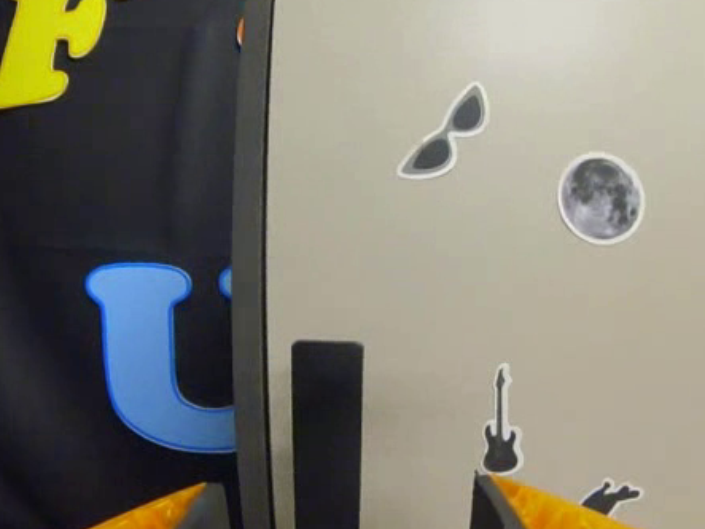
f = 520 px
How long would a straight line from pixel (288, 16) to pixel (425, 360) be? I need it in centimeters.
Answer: About 21 cm apart.
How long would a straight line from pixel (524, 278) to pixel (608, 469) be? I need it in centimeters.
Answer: About 12 cm apart.
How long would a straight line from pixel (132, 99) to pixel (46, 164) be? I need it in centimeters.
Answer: About 18 cm apart.
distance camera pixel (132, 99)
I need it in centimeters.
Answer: The camera is 71 cm from pixel (132, 99).
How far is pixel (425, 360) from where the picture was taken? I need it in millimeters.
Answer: Looks like 235 mm.
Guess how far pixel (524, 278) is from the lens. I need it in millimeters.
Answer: About 232 mm from the camera.
